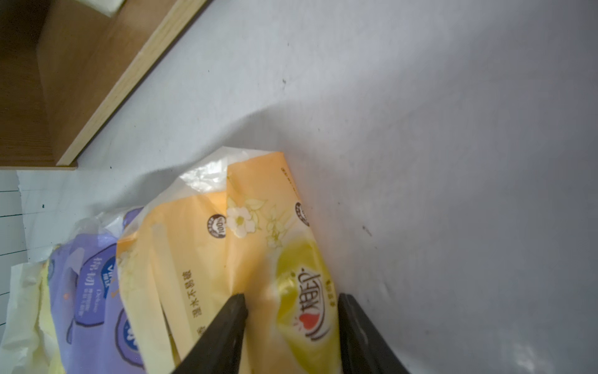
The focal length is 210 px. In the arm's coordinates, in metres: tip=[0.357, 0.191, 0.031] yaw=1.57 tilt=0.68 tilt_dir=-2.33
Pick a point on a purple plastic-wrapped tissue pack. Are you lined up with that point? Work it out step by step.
Purple plastic-wrapped tissue pack: at (94, 291)
Going straight down, the gripper lands at: (293, 306)
Error right in the image: about -0.108 m
Error up in the image: about -0.005 m, ignoring height (the point only appears above the landing spot because of the viewpoint)
Image right, in the arm's axes = (cos(yaw), sin(yaw)) = (cos(1.57), sin(1.57)) = (0.001, 1.000)
Image up, in the arm's axes = (-sin(yaw), cos(yaw)) = (-1.000, 0.001)
Move = error right * image right + error up * image up = -0.108 * (0.001, 1.000) + (-0.005) * (-1.000, 0.001) = (0.005, -0.108) m
Goal = tip + move = (0.357, 0.191) + (0.005, -0.108) = (0.362, 0.083) m
Length of the move = sqrt(0.005^2 + (-0.108)^2) = 0.108 m
Lined up (within 0.02 m)? 0.108 >= 0.02, so no
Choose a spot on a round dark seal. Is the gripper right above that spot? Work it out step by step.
Round dark seal: at (217, 227)
Going straight down, the gripper lands at: (293, 306)
Error right in the image: about -0.027 m
Error up in the image: about 0.034 m
Image right, in the arm's axes = (cos(yaw), sin(yaw)) = (cos(1.57), sin(1.57)) = (0.001, 1.000)
Image up, in the arm's axes = (-sin(yaw), cos(yaw)) = (-1.000, 0.001)
Move = error right * image right + error up * image up = -0.027 * (0.001, 1.000) + 0.034 * (-1.000, 0.001) = (-0.034, -0.027) m
Goal = tip + move = (0.357, 0.191) + (-0.034, -0.027) = (0.323, 0.164) m
Length of the move = sqrt((-0.034)^2 + (-0.027)^2) = 0.043 m
Lined up (within 0.02 m)? 0.043 >= 0.02, so no
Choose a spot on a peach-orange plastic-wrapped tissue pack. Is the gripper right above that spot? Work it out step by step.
Peach-orange plastic-wrapped tissue pack: at (252, 259)
Going straight down, the gripper lands at: (293, 306)
Error right in the image: about -0.005 m
Error up in the image: about 0.025 m
Image right, in the arm's axes = (cos(yaw), sin(yaw)) = (cos(1.57), sin(1.57)) = (0.001, 1.000)
Image up, in the arm's axes = (-sin(yaw), cos(yaw)) = (-1.000, 0.001)
Move = error right * image right + error up * image up = -0.005 * (0.001, 1.000) + 0.025 * (-1.000, 0.001) = (-0.025, -0.005) m
Goal = tip + move = (0.357, 0.191) + (-0.025, -0.005) = (0.332, 0.186) m
Length of the move = sqrt((-0.025)^2 + (-0.005)^2) = 0.025 m
Lined up (within 0.02 m)? 0.025 >= 0.02, so no
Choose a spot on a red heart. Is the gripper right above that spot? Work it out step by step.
Red heart: at (306, 322)
Going straight down, the gripper lands at: (293, 306)
Error right in the image: about 0.015 m
Error up in the image: about 0.006 m, ignoring height (the point only appears below the landing spot because of the viewpoint)
Image right, in the arm's axes = (cos(yaw), sin(yaw)) = (cos(1.57), sin(1.57)) = (0.001, 1.000)
Image up, in the arm's axes = (-sin(yaw), cos(yaw)) = (-1.000, 0.001)
Move = error right * image right + error up * image up = 0.015 * (0.001, 1.000) + 0.006 * (-1.000, 0.001) = (-0.006, 0.015) m
Goal = tip + move = (0.357, 0.191) + (-0.006, 0.015) = (0.351, 0.206) m
Length of the move = sqrt((-0.006)^2 + 0.015^2) = 0.016 m
Lined up (within 0.02 m)? 0.016 < 0.02, so yes
